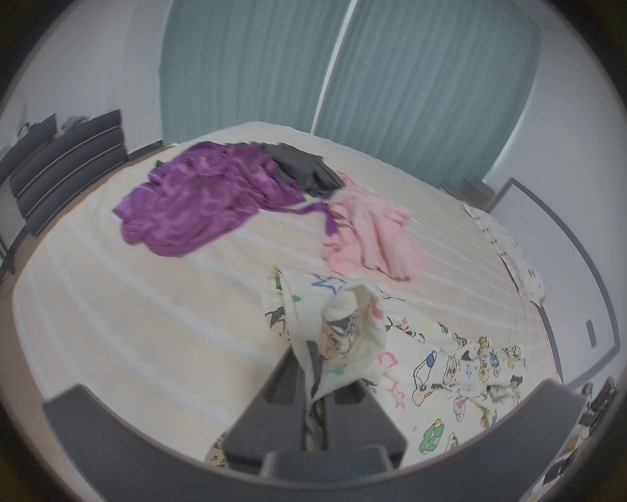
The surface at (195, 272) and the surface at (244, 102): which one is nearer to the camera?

The surface at (195, 272)

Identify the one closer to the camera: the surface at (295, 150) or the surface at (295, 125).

The surface at (295, 150)

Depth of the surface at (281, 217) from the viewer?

32.5 cm

